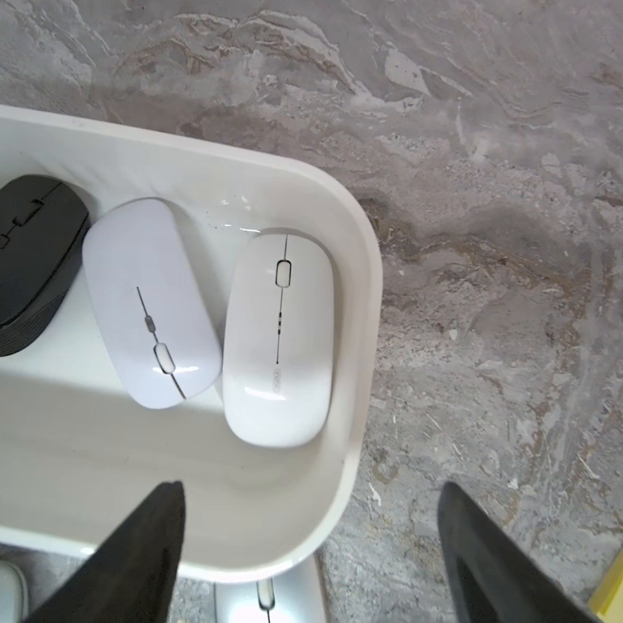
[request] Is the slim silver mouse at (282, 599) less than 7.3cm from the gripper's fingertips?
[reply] no
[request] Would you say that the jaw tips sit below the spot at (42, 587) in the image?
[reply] no
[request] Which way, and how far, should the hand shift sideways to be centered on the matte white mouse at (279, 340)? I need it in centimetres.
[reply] left: 1.8
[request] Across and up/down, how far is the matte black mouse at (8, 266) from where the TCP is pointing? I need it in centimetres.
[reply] left: 16.2; up: 1.4
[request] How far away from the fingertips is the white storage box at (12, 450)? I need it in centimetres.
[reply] 18.5
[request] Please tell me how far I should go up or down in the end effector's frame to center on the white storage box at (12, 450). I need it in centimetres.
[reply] down: 6.5
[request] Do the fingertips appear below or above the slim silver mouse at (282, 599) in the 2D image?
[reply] above
